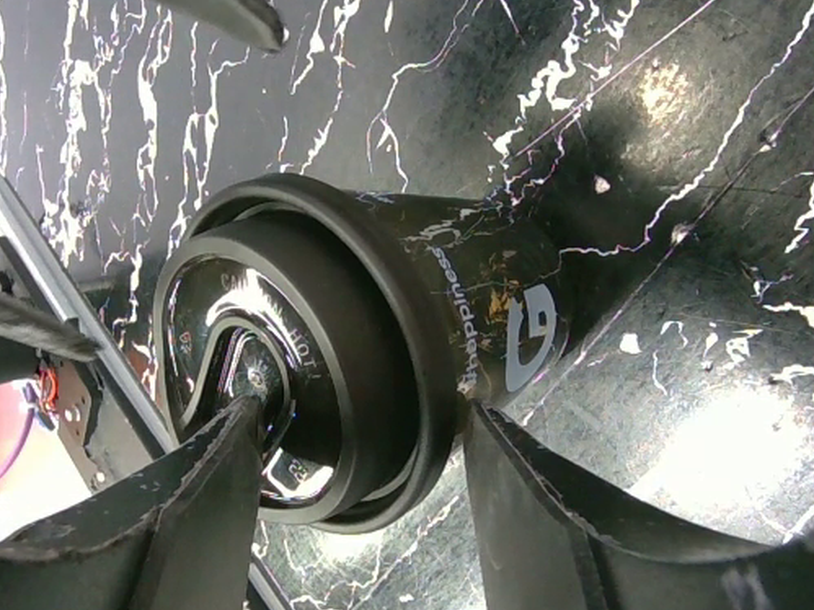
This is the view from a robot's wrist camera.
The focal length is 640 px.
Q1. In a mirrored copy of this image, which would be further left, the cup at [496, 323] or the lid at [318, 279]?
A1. The cup

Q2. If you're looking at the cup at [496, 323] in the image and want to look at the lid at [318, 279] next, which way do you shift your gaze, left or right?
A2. Left

